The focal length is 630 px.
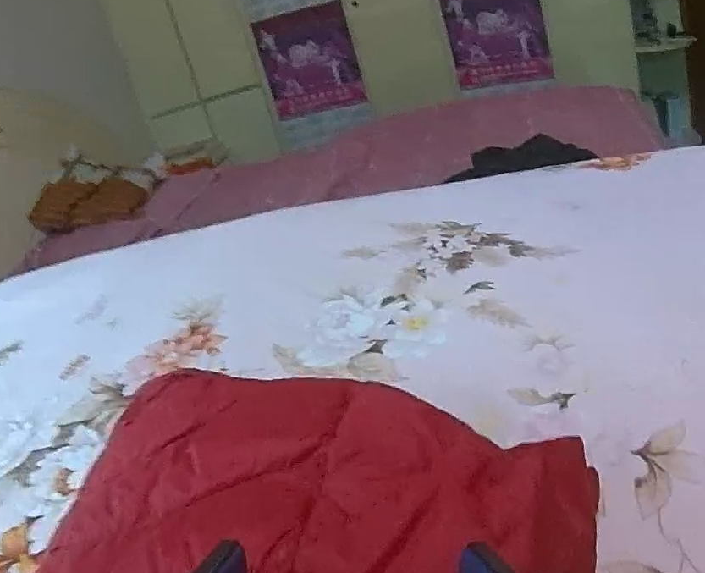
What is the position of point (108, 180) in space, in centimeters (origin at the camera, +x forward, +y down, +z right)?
(189.1, -35.3, -75.5)

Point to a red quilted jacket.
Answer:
(337, 538)

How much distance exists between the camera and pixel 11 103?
171.6 cm

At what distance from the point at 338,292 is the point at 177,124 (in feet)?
7.153

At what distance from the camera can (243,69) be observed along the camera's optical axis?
7.704ft

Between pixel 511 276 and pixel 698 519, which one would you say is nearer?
pixel 698 519

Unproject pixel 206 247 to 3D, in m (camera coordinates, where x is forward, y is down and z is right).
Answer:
(0.683, -0.045, -0.157)

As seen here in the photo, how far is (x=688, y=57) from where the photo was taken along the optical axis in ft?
8.106

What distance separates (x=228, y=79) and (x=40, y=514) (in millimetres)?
2243

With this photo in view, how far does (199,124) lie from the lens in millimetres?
2461

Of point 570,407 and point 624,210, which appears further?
point 624,210

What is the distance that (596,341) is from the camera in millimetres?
379

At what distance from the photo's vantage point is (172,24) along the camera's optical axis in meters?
2.273

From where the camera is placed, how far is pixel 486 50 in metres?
2.236

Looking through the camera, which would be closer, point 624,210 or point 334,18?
point 624,210

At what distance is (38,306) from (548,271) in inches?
21.84

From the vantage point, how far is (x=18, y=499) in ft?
1.245

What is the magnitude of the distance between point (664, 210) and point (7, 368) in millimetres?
641
